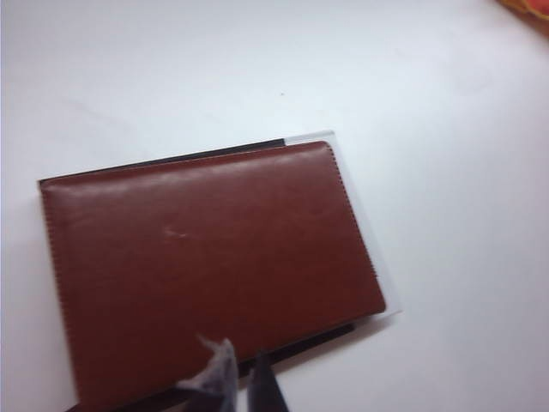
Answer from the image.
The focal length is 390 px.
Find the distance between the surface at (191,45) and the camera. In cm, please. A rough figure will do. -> 37cm.
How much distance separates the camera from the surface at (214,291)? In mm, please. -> 266mm.
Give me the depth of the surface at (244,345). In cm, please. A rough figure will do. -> 26cm.
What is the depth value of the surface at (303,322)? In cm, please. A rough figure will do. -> 28cm.
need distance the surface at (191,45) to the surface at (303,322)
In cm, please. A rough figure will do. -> 27cm.
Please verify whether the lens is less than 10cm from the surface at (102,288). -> Nope.
